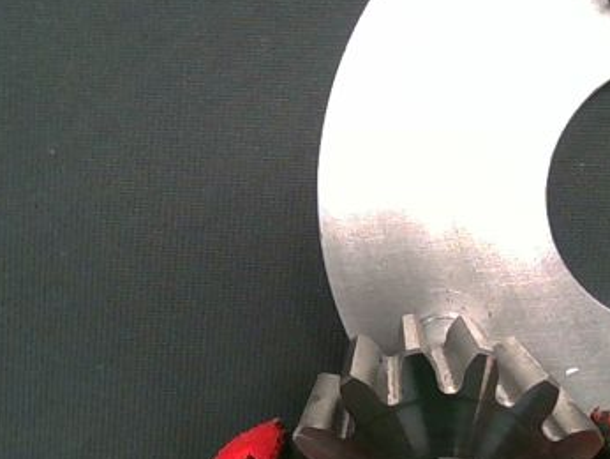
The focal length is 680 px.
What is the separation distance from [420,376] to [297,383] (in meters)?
0.06

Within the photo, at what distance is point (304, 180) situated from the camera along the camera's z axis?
0.14m

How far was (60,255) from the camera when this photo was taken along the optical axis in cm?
14.2

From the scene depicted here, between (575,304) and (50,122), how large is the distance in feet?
0.36

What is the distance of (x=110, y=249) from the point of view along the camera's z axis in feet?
0.46

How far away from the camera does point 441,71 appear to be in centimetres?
12.7

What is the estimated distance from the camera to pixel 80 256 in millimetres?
142

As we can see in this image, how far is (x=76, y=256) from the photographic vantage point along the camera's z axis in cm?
14.2

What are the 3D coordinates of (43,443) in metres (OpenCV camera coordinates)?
(-0.054, 0.045, 0.143)

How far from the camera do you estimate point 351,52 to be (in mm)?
130

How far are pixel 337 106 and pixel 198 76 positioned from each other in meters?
0.03

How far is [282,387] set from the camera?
0.446ft

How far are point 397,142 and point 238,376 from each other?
0.184ft

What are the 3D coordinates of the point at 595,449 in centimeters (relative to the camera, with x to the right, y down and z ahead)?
(3.5, 2.6, 7.7)

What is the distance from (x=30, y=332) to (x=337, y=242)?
66 mm

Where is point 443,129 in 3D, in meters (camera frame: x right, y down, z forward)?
(0.026, -0.019, 0.128)

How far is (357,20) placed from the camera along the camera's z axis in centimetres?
13.4

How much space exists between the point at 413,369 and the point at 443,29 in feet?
0.23
